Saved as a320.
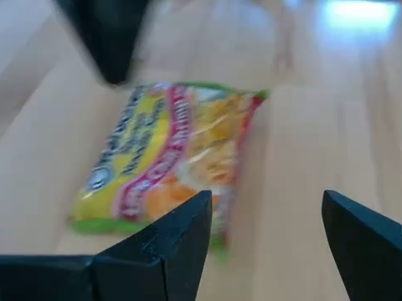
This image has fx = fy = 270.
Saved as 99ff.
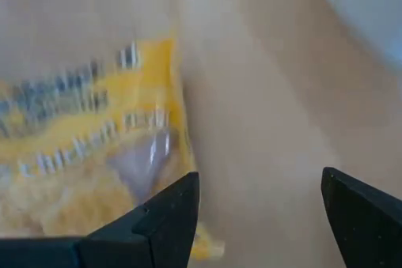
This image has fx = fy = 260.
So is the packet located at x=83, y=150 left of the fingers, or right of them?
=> Left.
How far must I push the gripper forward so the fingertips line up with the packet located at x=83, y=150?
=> Approx. 4.5 centimetres.
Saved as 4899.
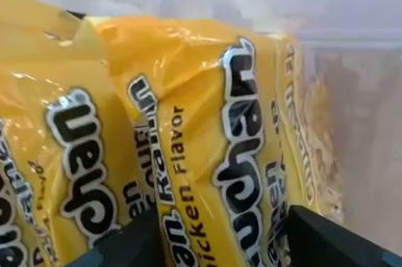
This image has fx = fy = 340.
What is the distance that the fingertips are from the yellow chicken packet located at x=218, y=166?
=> Approx. 3.5 centimetres.
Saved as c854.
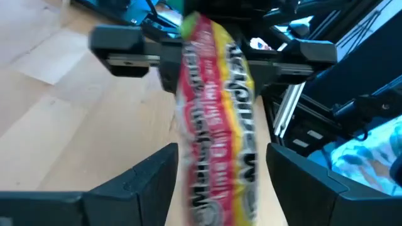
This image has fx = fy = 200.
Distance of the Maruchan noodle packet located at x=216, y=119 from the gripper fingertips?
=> Approx. 1.7 centimetres.
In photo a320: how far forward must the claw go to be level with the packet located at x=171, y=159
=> Approx. 8.5 centimetres.
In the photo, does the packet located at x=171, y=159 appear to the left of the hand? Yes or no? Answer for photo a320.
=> Yes.
